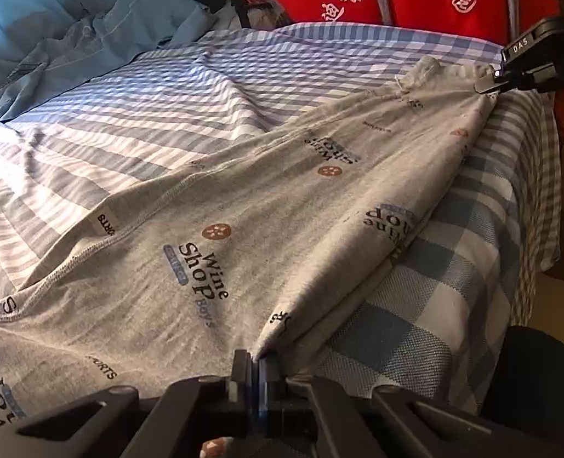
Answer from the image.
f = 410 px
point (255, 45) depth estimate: 79.5 cm.
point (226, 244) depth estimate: 22.4 cm.
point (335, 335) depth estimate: 17.7 cm.
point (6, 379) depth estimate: 15.4 cm.
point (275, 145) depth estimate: 30.1 cm.
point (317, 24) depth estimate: 74.2 cm.
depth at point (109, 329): 18.6 cm.
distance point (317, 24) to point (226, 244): 67.5 cm.
